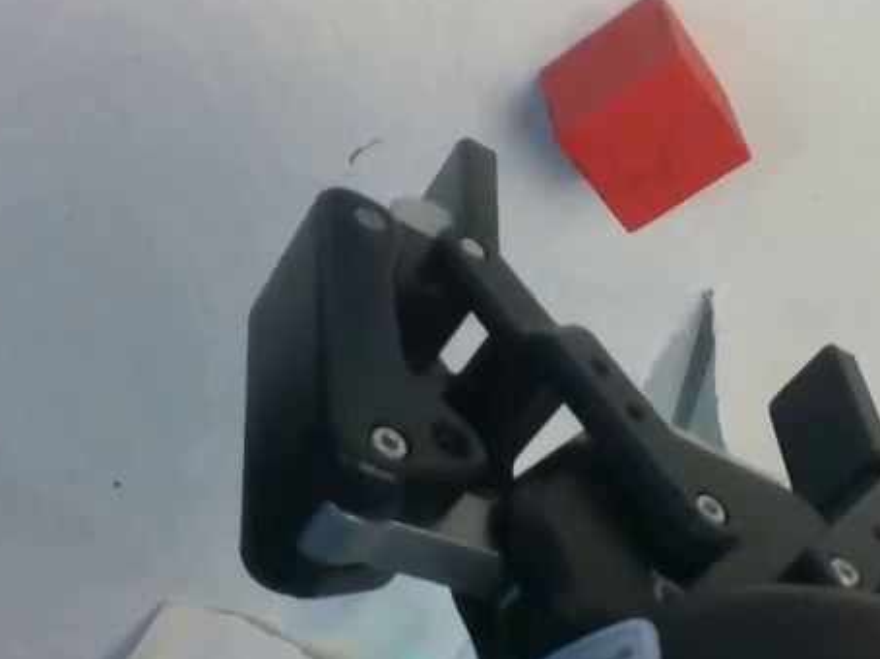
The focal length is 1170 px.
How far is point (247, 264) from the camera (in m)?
0.48
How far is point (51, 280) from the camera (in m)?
0.48
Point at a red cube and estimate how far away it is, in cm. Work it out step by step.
Location: (642, 117)
Opposite edges: (589, 36), (690, 194)
Apparent span = √((690 − 589)² + (194 − 36)²) = 188 px
Actual span ≈ 6.7 cm
Distance = focal length × actual span ÷ apparent span = 1170 × 6.7 ÷ 188 = 41.7 cm
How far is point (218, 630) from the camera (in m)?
0.62
